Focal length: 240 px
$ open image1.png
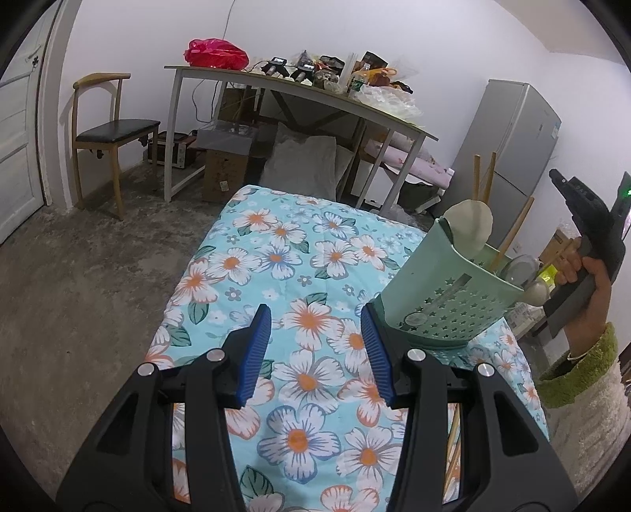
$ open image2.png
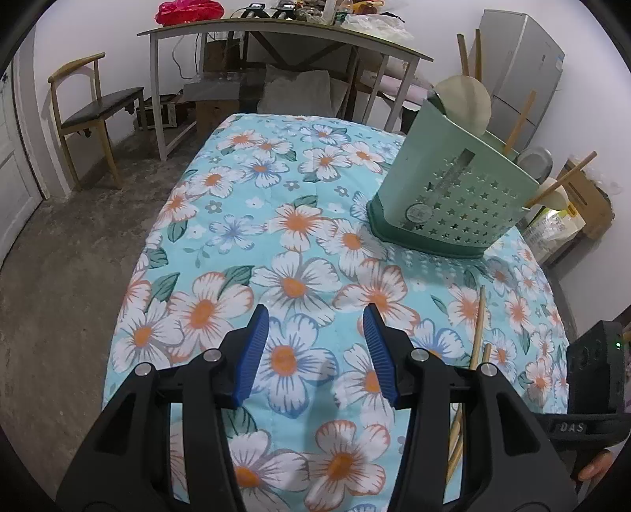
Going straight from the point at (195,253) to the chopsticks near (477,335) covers 11in.
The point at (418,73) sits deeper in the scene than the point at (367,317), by 56in.
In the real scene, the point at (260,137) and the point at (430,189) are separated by 10in, point to point.
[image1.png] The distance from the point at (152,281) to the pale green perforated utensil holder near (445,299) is 36in.
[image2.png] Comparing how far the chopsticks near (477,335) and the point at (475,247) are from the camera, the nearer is the chopsticks near (477,335).
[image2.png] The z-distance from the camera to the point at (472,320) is 8in.
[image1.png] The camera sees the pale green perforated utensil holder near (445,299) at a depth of 8in.
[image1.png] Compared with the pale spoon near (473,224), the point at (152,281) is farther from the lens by 21in.
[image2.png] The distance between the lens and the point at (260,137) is 13in.
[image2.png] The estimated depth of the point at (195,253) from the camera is 7in.
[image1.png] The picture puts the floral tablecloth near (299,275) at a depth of 12in.
